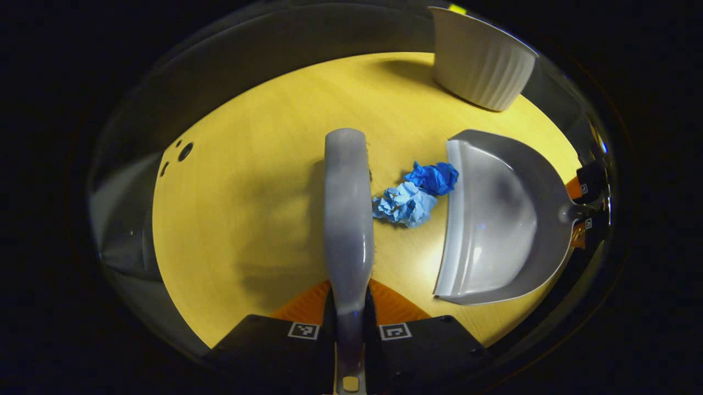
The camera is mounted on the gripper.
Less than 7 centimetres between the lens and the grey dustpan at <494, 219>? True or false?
False

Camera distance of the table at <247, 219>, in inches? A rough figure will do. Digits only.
7

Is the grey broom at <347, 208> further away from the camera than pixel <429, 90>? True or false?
False

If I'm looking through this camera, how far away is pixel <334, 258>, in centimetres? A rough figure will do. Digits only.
11

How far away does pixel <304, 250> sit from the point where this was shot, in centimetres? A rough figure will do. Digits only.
16

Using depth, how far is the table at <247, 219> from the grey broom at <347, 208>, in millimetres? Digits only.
135

